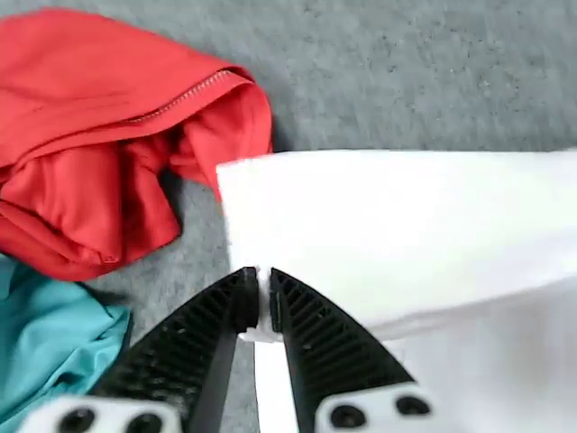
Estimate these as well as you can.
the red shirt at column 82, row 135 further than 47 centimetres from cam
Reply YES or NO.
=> NO
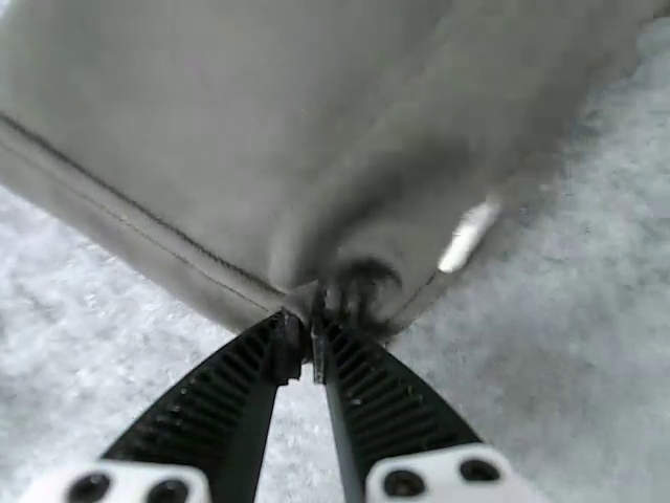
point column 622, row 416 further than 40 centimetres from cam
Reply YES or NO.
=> NO
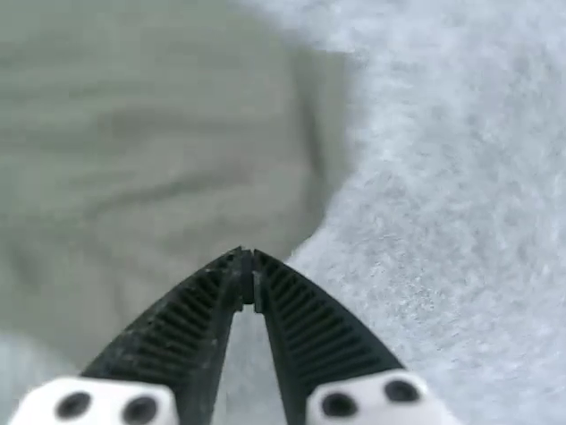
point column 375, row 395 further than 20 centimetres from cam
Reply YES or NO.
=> NO
